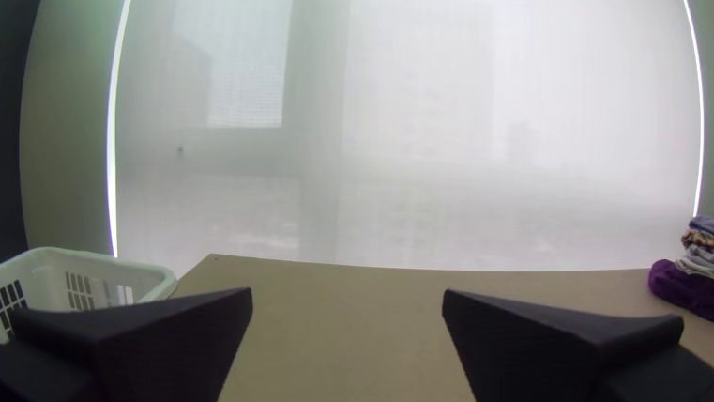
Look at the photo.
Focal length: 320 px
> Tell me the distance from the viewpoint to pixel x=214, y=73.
608 millimeters
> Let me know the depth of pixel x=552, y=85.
619 millimeters
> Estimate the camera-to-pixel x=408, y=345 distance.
311 millimeters
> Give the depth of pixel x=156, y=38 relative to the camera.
586 millimeters
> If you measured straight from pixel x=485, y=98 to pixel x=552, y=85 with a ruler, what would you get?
188 millimeters
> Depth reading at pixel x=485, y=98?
626 millimeters
